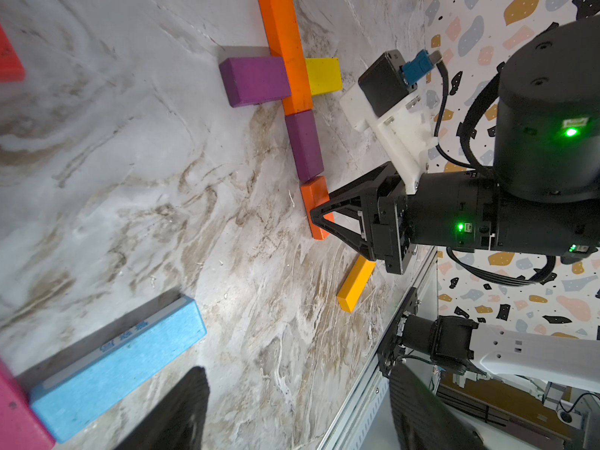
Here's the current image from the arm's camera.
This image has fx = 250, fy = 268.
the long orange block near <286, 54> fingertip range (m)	0.23
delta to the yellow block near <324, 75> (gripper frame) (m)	right: 0.03, up: 0.11 and forward: 0.24
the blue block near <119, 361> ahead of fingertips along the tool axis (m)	0.04
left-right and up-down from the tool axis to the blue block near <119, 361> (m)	left: 0.10 and down: 0.04
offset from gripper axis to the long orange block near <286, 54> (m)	left: 0.01 and up: 0.12
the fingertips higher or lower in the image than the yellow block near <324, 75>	lower
